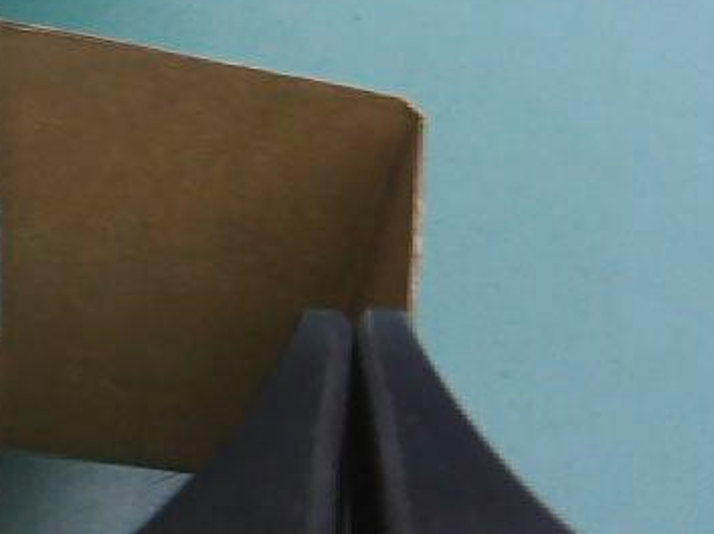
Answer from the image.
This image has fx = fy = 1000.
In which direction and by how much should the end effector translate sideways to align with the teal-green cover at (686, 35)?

right by 173mm

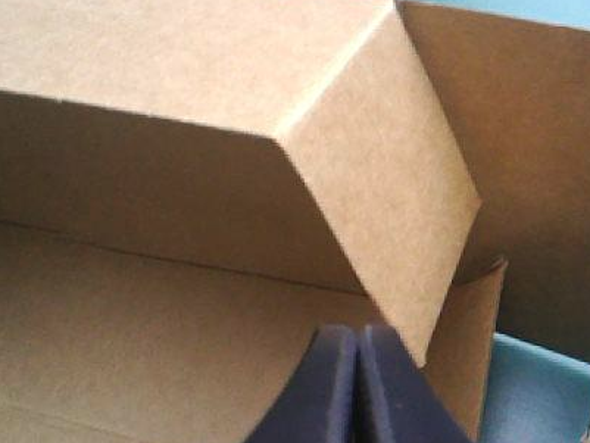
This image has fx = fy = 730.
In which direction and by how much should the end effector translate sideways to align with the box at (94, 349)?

left by 123mm

